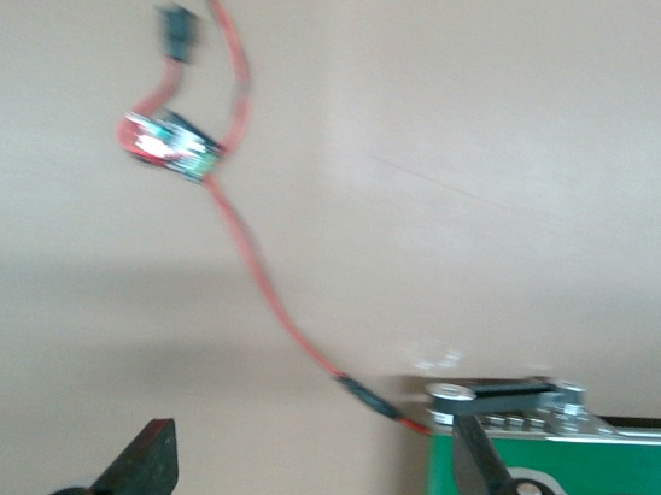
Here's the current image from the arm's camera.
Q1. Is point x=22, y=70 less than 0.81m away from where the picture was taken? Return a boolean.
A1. true

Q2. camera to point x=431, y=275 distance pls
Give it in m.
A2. roughly 0.374m

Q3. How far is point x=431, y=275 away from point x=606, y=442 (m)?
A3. roughly 0.169m

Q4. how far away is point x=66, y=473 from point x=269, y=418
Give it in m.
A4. roughly 0.168m

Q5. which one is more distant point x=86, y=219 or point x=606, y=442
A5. point x=86, y=219

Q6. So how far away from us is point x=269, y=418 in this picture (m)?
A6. roughly 0.378m

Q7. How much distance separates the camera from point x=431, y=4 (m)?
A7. roughly 0.362m

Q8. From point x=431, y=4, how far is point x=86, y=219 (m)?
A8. roughly 0.317m

